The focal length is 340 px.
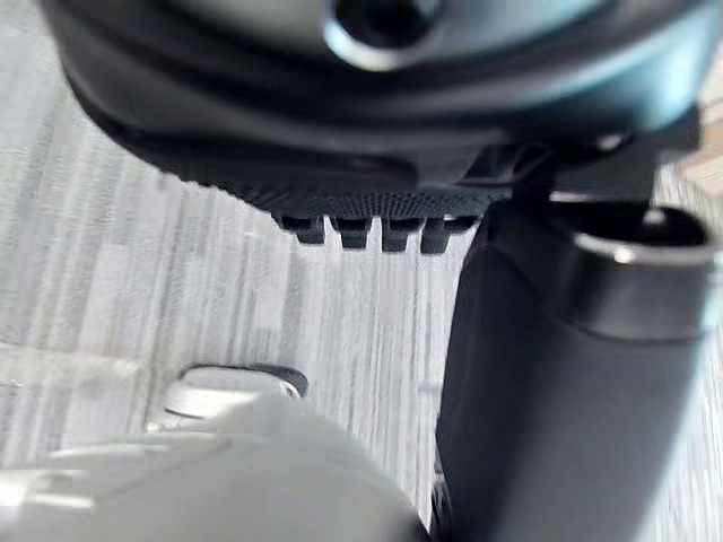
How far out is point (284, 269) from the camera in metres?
0.59

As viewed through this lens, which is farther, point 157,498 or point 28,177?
point 28,177

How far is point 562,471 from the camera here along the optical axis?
0.05 metres

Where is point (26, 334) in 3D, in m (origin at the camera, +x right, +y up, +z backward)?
(-0.454, -0.060, -0.429)

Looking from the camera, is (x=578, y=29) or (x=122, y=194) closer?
(x=578, y=29)

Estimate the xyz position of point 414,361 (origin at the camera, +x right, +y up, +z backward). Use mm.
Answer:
(82, -156, -713)

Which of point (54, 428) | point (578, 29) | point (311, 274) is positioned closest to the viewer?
point (578, 29)

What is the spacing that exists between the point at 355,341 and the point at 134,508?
555mm

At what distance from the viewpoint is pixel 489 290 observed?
57 millimetres

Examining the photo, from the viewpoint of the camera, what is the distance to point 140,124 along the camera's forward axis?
5.2 cm

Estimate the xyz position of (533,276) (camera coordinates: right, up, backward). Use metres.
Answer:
(0.023, 0.002, -0.050)

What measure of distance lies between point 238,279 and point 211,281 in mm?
40

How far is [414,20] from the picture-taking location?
3.9cm

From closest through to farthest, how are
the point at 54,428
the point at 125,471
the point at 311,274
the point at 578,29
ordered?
the point at 578,29, the point at 125,471, the point at 54,428, the point at 311,274

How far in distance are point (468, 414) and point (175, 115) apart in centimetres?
6.9

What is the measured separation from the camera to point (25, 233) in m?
0.44

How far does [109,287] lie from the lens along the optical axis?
0.48m

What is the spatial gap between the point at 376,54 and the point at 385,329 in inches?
25.87

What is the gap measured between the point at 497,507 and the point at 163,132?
0.268ft

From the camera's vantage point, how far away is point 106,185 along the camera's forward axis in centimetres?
49.1

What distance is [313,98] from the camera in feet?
0.15

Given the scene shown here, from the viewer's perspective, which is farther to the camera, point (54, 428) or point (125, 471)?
point (54, 428)

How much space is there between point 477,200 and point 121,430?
57.6cm
